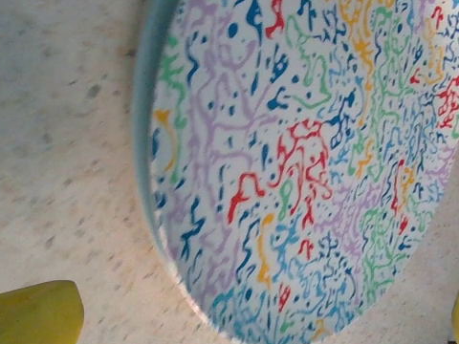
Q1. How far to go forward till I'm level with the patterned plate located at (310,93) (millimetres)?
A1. Roughly 110 millimetres.

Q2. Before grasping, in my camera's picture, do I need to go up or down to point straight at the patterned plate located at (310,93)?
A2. Looks like up.

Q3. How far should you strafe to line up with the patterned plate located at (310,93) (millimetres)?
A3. 21 millimetres right.

